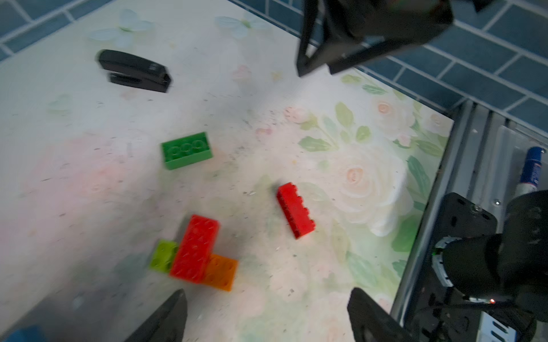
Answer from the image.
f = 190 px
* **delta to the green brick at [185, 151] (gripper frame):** left by 0.113 m / up by 0.005 m / forward by 0.192 m
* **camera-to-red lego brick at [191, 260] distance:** 0.200 m
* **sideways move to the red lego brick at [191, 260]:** left by 0.079 m
